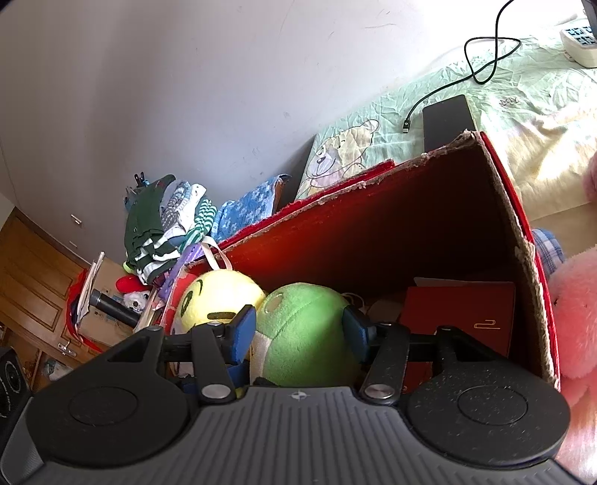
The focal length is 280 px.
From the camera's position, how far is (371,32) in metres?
0.380

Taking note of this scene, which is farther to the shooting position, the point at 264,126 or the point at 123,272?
the point at 123,272

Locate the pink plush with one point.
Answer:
(575, 299)

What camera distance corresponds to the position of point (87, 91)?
54.7 centimetres

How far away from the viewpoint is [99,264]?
0.945 m

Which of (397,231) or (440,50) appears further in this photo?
(440,50)

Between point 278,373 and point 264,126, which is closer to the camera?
point 278,373

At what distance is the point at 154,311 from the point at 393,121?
0.718m

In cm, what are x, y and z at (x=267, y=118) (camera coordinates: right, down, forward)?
(-7.6, -28.1, 58.7)

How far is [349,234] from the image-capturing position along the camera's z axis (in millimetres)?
181

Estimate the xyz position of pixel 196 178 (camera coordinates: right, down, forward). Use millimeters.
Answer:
(-315, -194, 791)

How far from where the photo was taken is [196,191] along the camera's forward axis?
2.317ft

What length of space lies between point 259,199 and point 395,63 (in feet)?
1.329

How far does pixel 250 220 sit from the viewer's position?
58.0 cm

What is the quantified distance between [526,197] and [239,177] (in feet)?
2.303

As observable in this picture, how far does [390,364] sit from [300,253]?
0.477 feet

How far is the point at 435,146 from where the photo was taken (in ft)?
0.953

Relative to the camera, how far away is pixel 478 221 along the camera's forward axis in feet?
0.464
